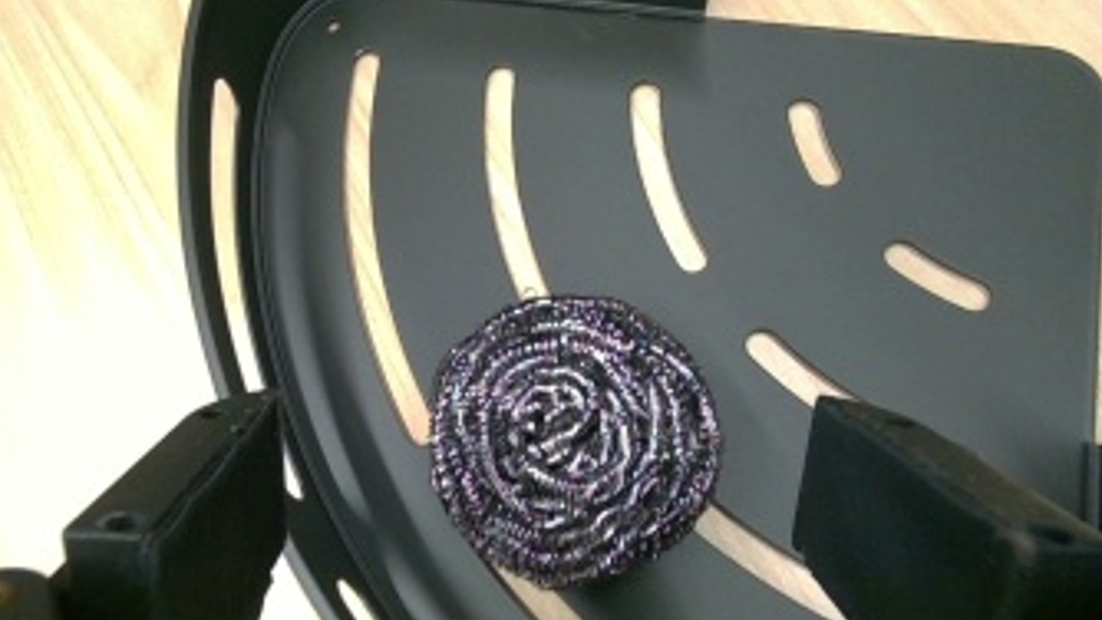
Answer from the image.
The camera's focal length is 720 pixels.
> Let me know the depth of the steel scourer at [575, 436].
roughly 5.3in
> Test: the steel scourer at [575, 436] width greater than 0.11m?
no
